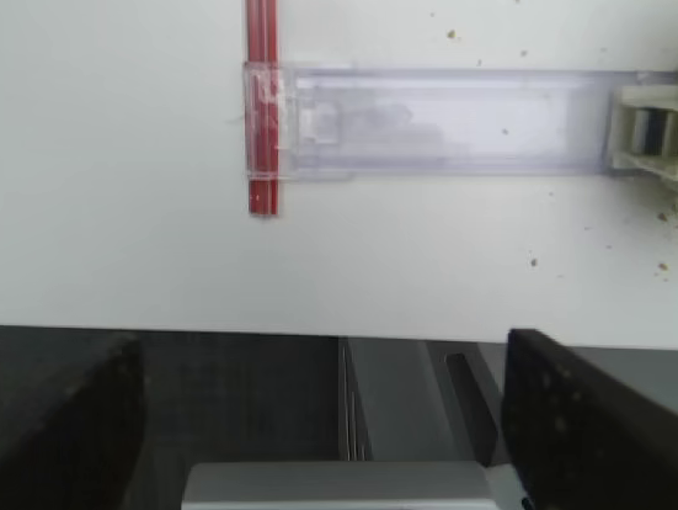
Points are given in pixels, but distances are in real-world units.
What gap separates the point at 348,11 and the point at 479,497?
0.592ft

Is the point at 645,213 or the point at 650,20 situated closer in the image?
the point at 650,20

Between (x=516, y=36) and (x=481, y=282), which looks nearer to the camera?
(x=516, y=36)

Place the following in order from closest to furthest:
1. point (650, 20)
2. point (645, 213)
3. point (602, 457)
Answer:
point (602, 457) → point (650, 20) → point (645, 213)

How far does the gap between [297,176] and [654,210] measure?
126 millimetres

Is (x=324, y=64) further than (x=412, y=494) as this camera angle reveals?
No

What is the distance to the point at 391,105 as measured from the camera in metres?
0.20

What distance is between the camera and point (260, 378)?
91.2cm

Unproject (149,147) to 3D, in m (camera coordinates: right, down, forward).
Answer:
(-0.066, -0.038, 0.209)

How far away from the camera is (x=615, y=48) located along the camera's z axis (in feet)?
0.65

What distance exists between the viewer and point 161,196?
0.21 meters

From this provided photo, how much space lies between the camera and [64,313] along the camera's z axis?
230mm

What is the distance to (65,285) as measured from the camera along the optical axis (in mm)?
226

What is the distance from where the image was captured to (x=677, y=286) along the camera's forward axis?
0.741 feet

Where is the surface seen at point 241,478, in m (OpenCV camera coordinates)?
(-0.038, 0.087, 0.237)

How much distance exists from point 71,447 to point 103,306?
0.15m

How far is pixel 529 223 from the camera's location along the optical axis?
218mm

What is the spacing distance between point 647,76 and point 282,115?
0.398ft

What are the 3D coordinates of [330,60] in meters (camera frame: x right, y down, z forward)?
(-0.003, -0.065, 0.200)

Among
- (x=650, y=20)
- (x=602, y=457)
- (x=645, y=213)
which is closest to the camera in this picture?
(x=602, y=457)

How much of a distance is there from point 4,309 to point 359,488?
15.2 cm

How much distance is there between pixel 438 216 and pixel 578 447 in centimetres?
13.1

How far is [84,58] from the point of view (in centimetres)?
19.9
